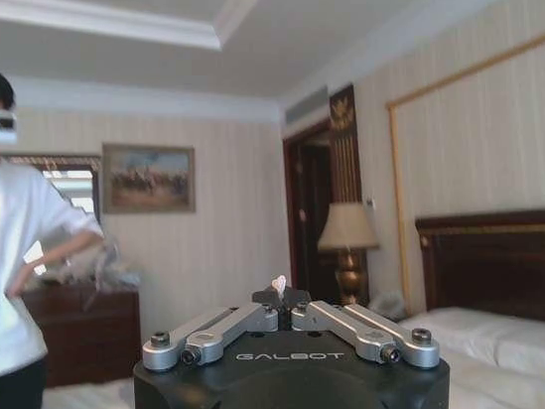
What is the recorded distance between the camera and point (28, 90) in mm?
3051

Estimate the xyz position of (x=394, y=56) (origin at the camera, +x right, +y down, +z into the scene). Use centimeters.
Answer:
(81.9, -99.9, 266.5)

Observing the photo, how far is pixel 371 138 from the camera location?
2.87 metres

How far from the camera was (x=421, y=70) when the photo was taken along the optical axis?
2466mm

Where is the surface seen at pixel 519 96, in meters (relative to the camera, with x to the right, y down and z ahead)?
(1.208, -0.527, 1.953)

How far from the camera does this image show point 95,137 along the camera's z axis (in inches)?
128.24

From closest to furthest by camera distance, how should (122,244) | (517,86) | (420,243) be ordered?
(517,86)
(420,243)
(122,244)

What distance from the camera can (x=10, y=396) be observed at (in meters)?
1.04

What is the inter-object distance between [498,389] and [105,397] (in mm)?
1268

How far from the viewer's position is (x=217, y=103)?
3.79m

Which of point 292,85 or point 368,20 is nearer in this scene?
point 368,20

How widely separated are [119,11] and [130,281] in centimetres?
183.2

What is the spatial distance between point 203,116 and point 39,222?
104.81 inches

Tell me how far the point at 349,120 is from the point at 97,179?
211.0cm

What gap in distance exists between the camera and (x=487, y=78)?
2092 millimetres

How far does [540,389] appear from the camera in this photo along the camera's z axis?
1.12 meters

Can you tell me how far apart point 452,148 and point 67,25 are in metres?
2.40

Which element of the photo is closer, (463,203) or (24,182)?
(24,182)

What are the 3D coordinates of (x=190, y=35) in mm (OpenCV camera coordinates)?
(-569, -1166, 2672)

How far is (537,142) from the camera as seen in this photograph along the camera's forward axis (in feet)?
6.18

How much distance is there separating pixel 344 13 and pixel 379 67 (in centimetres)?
48.2

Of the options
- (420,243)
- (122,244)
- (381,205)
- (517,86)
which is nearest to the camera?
(517,86)

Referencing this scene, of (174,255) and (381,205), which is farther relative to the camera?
(174,255)
